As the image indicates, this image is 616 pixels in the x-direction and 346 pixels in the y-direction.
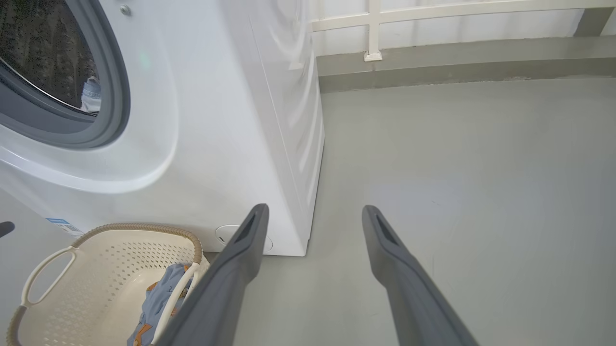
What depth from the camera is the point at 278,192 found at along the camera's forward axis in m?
0.325

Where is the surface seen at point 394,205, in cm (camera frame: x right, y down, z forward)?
(19.5, 7.4, 52.6)

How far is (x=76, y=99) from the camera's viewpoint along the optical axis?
394 mm

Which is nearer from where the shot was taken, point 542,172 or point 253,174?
point 253,174

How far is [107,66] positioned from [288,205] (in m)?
0.269

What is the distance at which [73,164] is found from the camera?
14.69 inches

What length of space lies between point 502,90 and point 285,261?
88.6 cm

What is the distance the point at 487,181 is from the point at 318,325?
1.558 feet

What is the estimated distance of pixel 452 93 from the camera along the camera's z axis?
80.9 centimetres

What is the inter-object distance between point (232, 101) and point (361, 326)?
0.383m

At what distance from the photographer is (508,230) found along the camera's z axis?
44.0cm

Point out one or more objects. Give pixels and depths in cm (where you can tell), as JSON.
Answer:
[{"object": "pale blue cloth", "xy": [90, 93], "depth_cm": 36.9}, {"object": "gasket", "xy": [113, 96], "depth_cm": 26.8}, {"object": "white rail", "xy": [370, 29], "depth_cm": 86.6}, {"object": "dark drum", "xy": [43, 48]}]

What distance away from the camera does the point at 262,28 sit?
0.245 m

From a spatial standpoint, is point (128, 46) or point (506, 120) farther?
point (506, 120)

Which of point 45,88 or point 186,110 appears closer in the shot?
point 186,110

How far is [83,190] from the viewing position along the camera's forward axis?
0.392 m

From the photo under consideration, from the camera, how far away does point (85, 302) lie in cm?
43.3

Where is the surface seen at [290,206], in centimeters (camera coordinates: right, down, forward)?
(-2.5, 5.2, 35.9)
